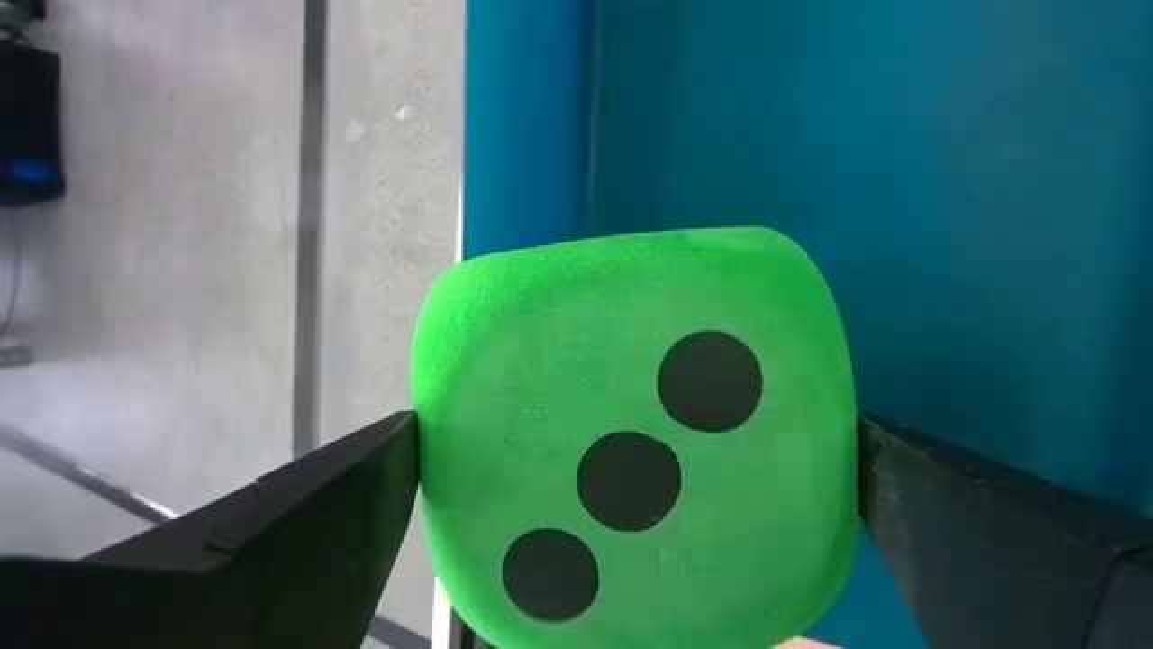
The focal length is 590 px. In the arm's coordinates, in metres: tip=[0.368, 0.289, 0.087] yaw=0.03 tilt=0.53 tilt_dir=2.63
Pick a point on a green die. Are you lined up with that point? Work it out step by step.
Green die: at (635, 377)
Where the gripper would land: (635, 431)
Offset right in the picture ≈ 0.004 m
Offset up in the picture ≈ 0.012 m
Picture right, in the arm's axes = (cos(yaw), sin(yaw)) = (cos(0.03), sin(0.03)) = (1.000, 0.030)
Picture up, in the arm's axes = (-sin(yaw), cos(yaw)) = (-0.030, 1.000)
Move = offset right × picture right + offset up × picture up = 0.004 × (1.000, 0.030) + 0.012 × (-0.030, 1.000) = (0.004, 0.012) m
Goal = tip + move = (0.368, 0.289) + (0.004, 0.012) = (0.372, 0.301) m
Distance to move = √(0.004² + 0.012²) = 0.013 m
Lined up (within 0.02 m)? 0.013 < 0.02, so yes
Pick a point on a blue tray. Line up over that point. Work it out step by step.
Blue tray: at (923, 132)
Where the gripper would land: (635, 431)
Offset right in the picture ≈ 0.050 m
Offset up in the picture ≈ 0.070 m
Picture right, in the arm's axes = (cos(yaw), sin(yaw)) = (cos(0.03), sin(0.03)) = (1.000, 0.030)
Picture up, in the arm's axes = (-sin(yaw), cos(yaw)) = (-0.030, 1.000)
Move = offset right × picture right + offset up × picture up = 0.050 × (1.000, 0.030) + 0.070 × (-0.030, 1.000) = (0.048, 0.072) m
Goal = tip + move = (0.368, 0.289) + (0.048, 0.072) = (0.416, 0.361) m
Distance to move = √(0.048² + 0.072²) = 0.087 m
Lined up to begin with (within 0.02 m)? 0.087 ≥ 0.02, so no
